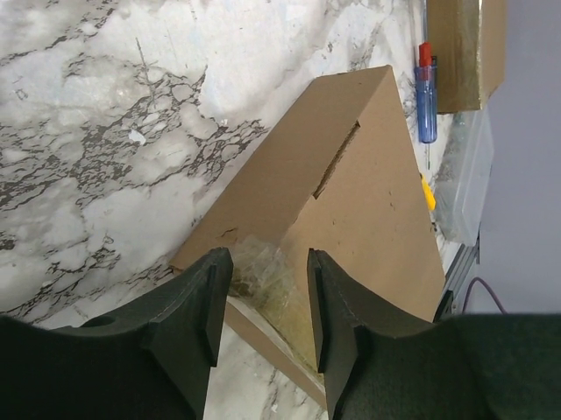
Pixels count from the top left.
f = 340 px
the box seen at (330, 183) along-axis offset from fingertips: 47 millimeters
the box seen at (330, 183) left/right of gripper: right
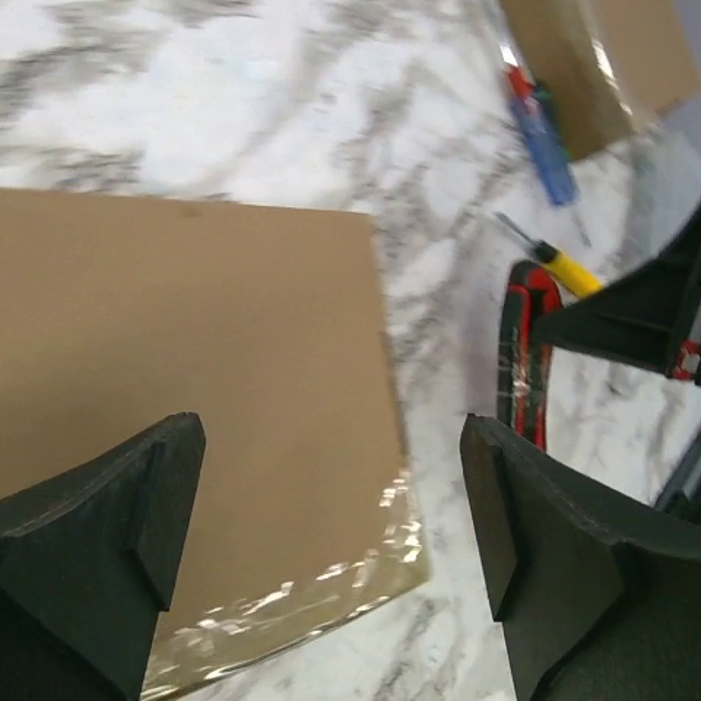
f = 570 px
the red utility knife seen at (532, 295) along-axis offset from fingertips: 168 millimeters
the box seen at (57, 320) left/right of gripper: left
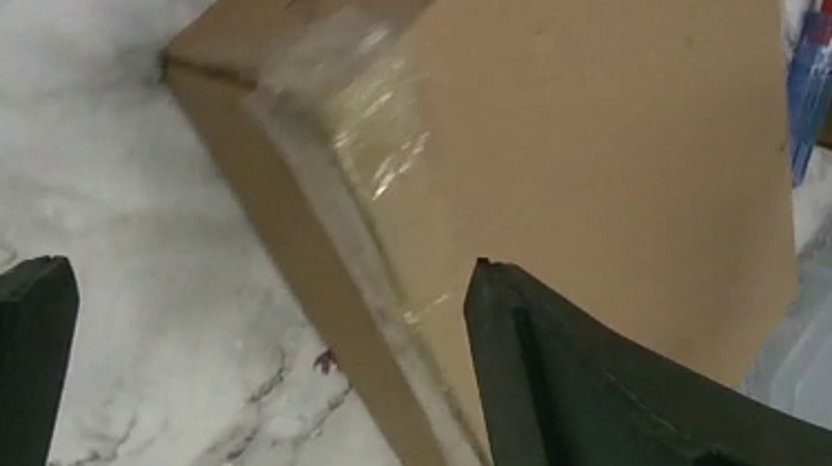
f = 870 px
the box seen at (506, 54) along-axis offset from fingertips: 67 millimeters
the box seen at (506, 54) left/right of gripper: right
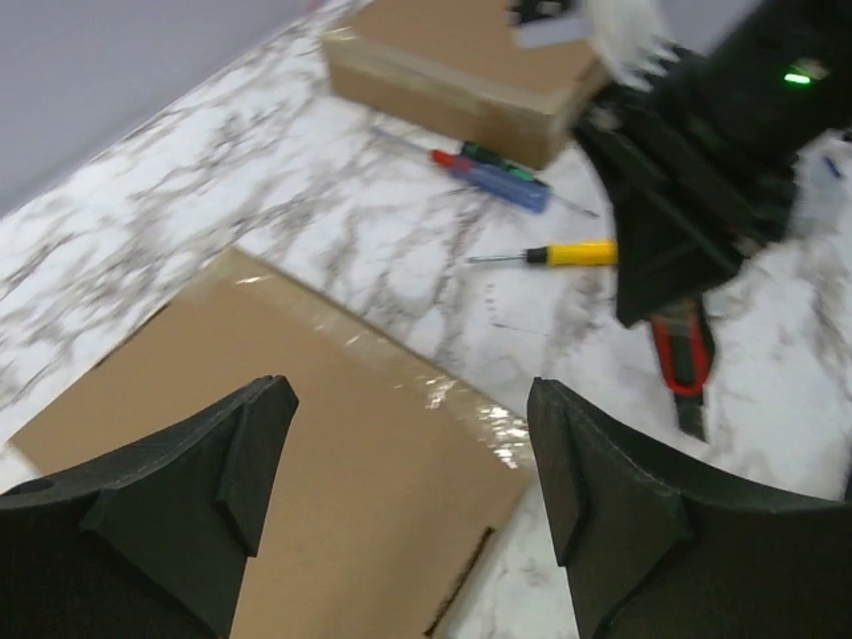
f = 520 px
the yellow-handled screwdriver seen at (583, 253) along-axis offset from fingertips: 238 millimeters
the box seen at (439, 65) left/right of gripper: right
